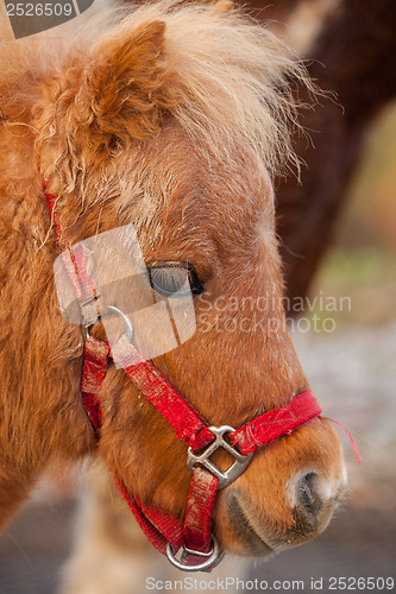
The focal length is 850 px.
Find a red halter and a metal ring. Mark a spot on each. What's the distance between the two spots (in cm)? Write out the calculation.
Red halter: pixel (184, 429), depth ~ 66.4 cm
Metal ring: pixel (198, 554), depth ~ 70.3 cm
Offset across the image ~ 11.0 cm
Depth offset = 70.3 - 66.4 = 3.9 cm
Distance = sqrt(offset across the image**2 + depth offset**2) = sqrt(11.0**2 + 3.9**2) = 11.7 cm
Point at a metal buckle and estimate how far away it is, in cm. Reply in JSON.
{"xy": [211, 466], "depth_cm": 66.5}
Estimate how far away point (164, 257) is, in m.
0.644
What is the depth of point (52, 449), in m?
0.726
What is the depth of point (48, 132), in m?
0.657
